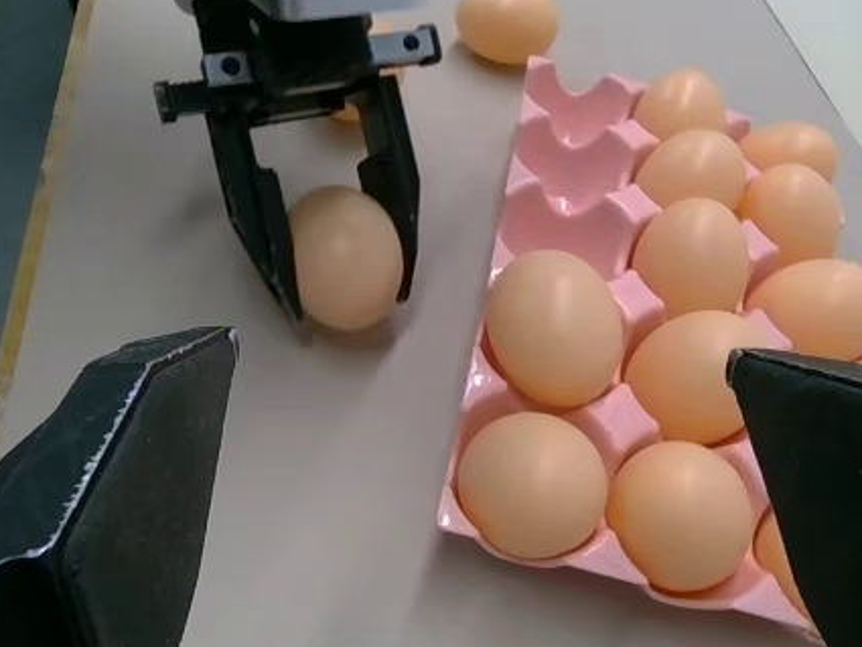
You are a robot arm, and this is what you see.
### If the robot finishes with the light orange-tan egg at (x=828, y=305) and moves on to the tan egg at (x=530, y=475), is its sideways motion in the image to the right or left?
left

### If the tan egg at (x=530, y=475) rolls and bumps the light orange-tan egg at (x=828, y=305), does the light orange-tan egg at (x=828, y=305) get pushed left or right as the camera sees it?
right

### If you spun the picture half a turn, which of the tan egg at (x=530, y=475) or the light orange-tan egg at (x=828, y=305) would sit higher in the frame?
the tan egg

